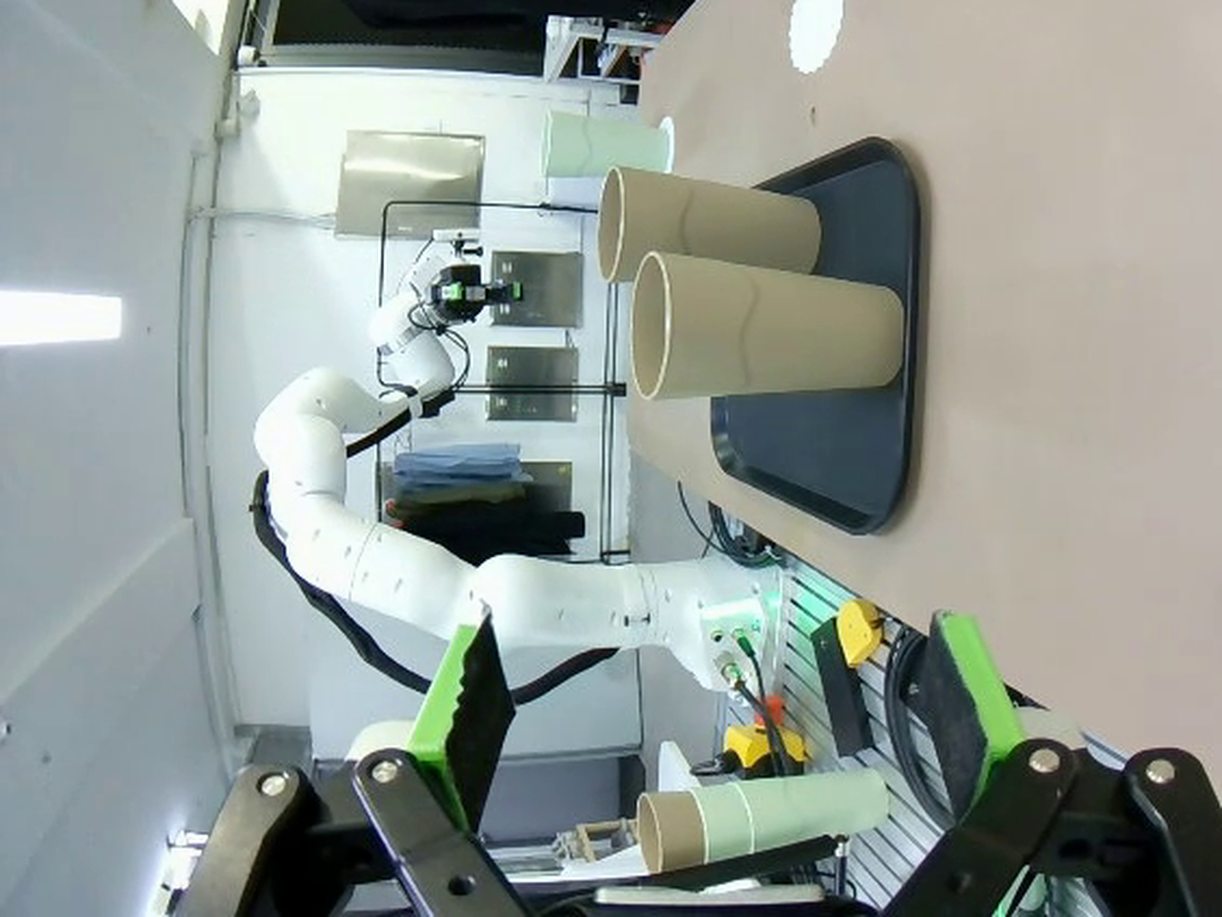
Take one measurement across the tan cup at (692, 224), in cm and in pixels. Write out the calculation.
Physical size ~ 17.0 cm
Edges: (599, 224), (817, 224)
Apparent size = 817 - 599 = 218 px
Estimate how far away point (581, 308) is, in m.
4.42
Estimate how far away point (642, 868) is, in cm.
88.6
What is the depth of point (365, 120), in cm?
404.1
